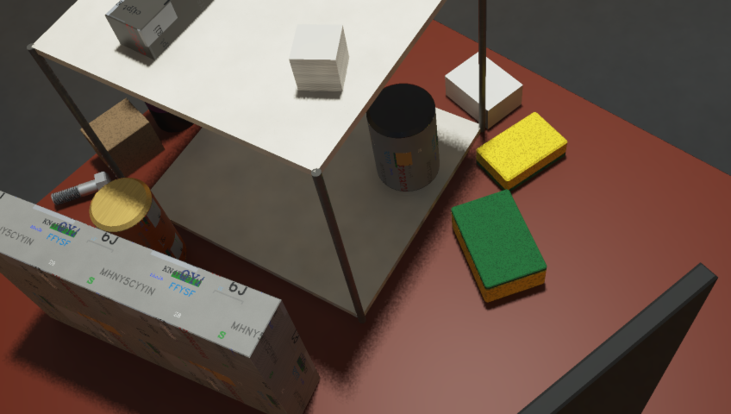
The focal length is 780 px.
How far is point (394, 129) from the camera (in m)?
0.807
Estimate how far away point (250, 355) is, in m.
0.618
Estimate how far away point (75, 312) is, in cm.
78.5
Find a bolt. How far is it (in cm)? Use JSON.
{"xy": [81, 189], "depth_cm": 94.4}
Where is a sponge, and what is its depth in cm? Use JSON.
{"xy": [498, 246], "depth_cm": 81.1}
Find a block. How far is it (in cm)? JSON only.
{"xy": [319, 57], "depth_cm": 60.6}
